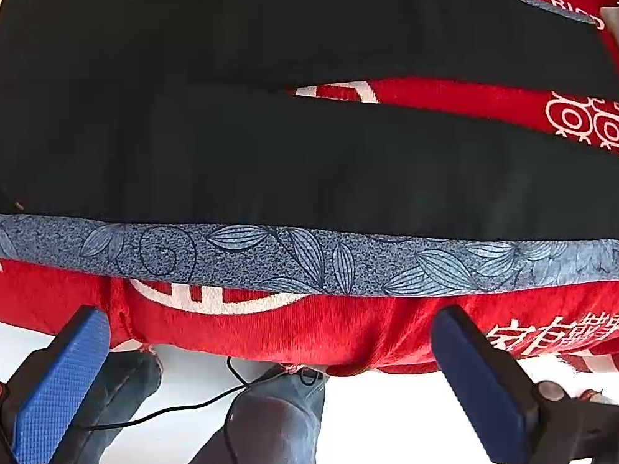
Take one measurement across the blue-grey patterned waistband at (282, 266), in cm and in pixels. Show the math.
True size ≈ 5.8 cm
Edges: (281, 292), (286, 227)
Size in pixels = √((286 − 281)² + (292 − 227)²) = 65 px
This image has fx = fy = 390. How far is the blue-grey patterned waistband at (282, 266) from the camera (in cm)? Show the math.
Distance = focal length × true size / size in pixels = 390 × 5.8 / 65 = 34.8 cm
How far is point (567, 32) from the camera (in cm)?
36.5
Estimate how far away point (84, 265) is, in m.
0.34
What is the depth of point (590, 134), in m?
0.34
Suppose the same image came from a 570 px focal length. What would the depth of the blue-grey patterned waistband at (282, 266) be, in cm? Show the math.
Distance = focal length × true size / size in pixels = 570 × 5.8 / 65 = 50.9 cm
